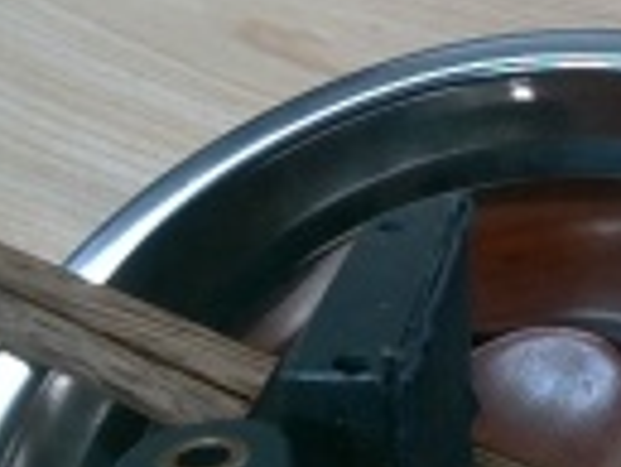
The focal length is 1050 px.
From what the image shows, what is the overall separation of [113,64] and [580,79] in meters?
0.127

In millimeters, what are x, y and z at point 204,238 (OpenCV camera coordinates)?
(-13, 1, 145)

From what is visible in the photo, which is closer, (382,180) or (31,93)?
(382,180)

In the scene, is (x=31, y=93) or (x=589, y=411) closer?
(x=589, y=411)

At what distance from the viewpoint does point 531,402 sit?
0.427 ft

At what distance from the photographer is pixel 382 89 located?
144 mm

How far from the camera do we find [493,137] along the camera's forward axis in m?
0.146

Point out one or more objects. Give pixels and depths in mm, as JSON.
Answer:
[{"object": "brown wooden spoon", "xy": [570, 397], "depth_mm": 129}]

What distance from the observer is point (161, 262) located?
0.143 metres

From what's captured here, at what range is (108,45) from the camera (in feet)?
0.799

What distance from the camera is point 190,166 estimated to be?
146 millimetres

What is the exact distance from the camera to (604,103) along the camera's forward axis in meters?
0.139

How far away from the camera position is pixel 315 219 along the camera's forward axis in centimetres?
15.0

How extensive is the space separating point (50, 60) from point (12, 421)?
0.428 ft

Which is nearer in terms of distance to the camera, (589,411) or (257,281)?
(589,411)

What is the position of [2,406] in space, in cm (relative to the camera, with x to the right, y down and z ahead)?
(-3.4, 2.0, 13.2)
